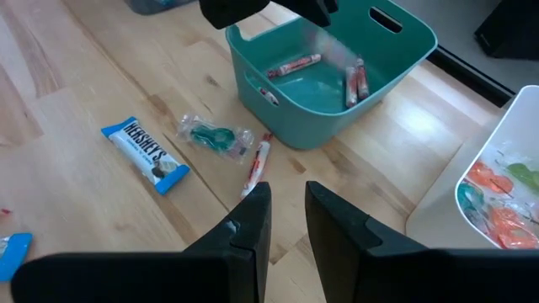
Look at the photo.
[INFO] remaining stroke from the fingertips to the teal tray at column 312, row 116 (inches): 5
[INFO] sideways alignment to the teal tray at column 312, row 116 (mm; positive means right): 24
